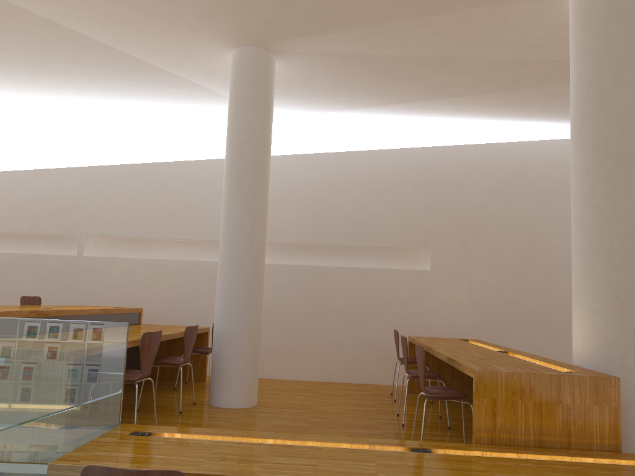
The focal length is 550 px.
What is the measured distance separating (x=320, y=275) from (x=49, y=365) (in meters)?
3.99

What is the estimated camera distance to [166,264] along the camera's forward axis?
6.83 m

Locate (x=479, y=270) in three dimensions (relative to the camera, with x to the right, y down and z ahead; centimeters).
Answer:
(195, 39, 662)

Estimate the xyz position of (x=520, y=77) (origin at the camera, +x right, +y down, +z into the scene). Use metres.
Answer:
(1.98, -1.57, 5.35)

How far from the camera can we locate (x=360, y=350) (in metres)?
6.58

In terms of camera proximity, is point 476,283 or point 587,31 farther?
point 476,283

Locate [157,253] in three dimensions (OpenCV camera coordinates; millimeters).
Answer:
(-2054, 195, 7072)

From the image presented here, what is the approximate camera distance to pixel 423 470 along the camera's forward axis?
2.39 meters

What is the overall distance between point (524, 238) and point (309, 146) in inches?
114

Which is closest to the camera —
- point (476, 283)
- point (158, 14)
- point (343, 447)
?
point (343, 447)

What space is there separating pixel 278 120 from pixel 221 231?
2.55 m

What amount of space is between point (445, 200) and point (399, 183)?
1.98ft

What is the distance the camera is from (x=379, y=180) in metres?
6.82

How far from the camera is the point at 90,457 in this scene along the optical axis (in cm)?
235

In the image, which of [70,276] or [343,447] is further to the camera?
[70,276]

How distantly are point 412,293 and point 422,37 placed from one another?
10.1 ft

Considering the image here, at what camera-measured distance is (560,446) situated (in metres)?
2.89

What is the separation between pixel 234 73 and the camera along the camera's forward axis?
5130 mm

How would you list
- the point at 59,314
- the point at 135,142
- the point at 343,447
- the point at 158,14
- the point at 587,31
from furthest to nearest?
the point at 135,142
the point at 158,14
the point at 59,314
the point at 587,31
the point at 343,447

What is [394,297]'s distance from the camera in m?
6.63

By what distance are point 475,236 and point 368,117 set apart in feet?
6.43

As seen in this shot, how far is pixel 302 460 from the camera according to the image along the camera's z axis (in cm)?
245
